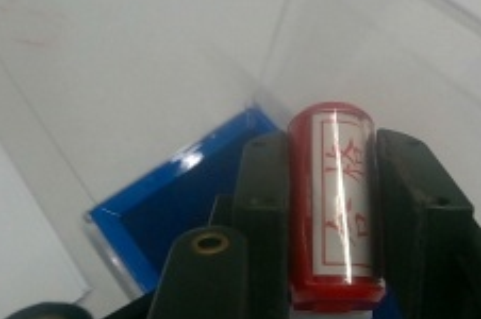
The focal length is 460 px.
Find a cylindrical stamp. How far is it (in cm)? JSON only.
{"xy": [337, 283], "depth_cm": 8.5}
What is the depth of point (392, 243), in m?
0.085
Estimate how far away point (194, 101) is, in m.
0.231
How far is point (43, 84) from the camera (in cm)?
23.5
